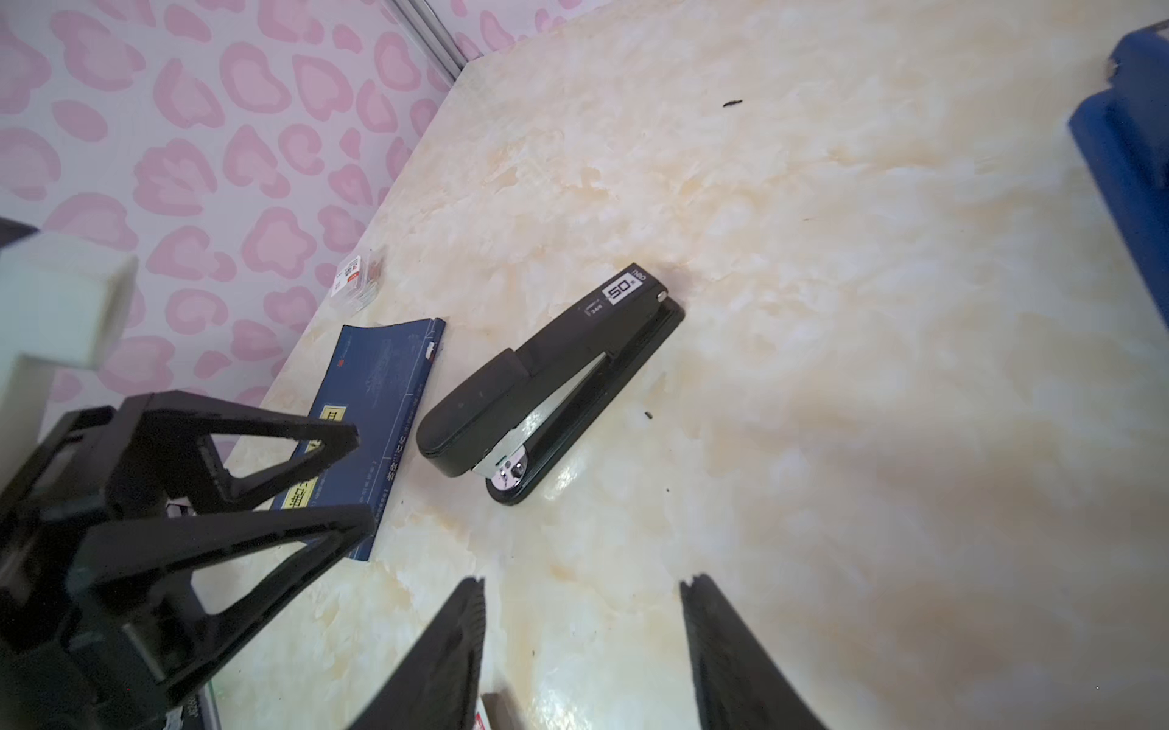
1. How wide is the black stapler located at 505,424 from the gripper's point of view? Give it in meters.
Approx. 0.058 meters
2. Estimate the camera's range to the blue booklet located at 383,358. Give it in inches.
Approx. 14.7 inches
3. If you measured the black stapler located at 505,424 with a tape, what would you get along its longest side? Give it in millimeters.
Approx. 138 millimeters
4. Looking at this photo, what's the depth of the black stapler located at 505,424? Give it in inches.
Approx. 8.0 inches
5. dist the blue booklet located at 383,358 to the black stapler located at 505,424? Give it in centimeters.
Approx. 22.4 centimeters
